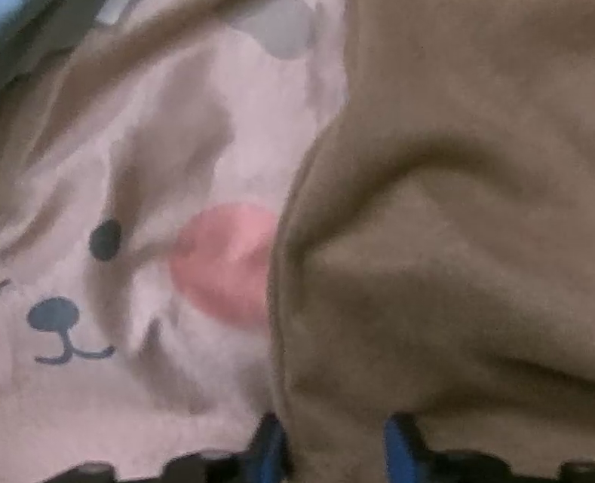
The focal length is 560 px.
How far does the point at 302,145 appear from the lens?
0.15 metres

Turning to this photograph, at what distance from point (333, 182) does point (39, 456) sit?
0.356 feet

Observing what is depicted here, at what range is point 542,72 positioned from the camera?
148 millimetres

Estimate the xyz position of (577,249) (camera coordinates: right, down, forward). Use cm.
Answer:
(7.7, 0.1, 14.1)

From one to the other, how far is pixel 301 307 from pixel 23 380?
0.08m

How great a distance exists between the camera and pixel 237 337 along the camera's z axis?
143 mm

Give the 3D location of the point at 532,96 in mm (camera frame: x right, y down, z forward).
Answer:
(66, -43, 147)

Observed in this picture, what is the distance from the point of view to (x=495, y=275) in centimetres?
13.1

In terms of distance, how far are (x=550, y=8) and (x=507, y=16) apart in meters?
0.01

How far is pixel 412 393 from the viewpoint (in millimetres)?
138

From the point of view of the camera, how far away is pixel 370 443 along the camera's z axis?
13.8 cm

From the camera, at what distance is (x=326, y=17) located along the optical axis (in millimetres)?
152

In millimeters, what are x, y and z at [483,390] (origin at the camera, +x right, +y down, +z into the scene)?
(48, 39, 137)

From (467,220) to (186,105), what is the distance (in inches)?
3.13

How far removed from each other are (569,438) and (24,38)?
7.35 inches

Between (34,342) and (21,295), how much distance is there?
13 mm

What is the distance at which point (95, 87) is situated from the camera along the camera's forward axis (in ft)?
0.48

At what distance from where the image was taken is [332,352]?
135 mm
